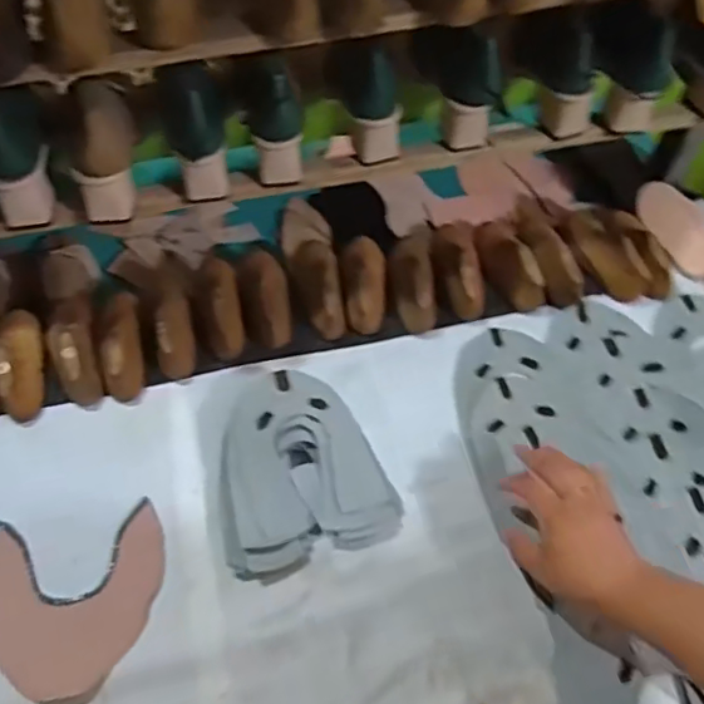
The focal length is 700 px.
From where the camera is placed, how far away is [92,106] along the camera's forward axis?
2.205ft

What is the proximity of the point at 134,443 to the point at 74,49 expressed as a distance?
15.20 inches

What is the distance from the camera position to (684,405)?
76.4cm

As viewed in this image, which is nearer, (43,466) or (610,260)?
(43,466)

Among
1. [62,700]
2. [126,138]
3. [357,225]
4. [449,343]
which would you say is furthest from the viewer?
[357,225]

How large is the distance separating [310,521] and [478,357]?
26.8 centimetres

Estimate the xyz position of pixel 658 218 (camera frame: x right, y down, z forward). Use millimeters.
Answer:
(385, -169, 874)

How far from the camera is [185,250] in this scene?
1055mm

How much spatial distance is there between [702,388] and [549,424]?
7.28 inches

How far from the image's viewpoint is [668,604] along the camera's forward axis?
511mm

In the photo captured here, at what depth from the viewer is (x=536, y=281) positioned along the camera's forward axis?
798 millimetres

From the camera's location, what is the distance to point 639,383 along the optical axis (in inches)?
30.63

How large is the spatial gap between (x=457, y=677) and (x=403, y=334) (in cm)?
36.9

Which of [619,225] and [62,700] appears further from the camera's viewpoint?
[619,225]

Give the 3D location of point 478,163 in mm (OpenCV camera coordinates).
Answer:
(212, -317, 1157)

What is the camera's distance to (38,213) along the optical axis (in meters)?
0.74

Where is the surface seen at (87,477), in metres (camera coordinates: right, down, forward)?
(-0.269, 0.126, 0.715)

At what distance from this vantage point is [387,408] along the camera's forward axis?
0.76 m

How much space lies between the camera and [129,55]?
1.943 ft

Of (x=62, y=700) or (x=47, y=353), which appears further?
(x=47, y=353)

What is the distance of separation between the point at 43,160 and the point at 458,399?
0.51 meters

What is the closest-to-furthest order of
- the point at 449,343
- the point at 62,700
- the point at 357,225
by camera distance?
1. the point at 62,700
2. the point at 449,343
3. the point at 357,225

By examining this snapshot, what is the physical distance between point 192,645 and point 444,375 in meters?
0.37
